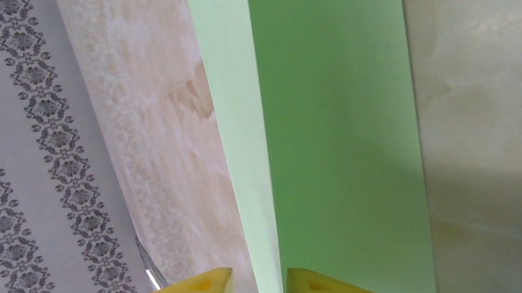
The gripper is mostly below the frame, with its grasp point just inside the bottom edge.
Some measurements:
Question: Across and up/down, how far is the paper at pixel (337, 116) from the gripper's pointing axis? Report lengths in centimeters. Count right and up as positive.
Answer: (1.9, 4.3)

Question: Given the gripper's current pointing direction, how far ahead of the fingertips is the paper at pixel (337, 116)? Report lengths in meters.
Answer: 0.013

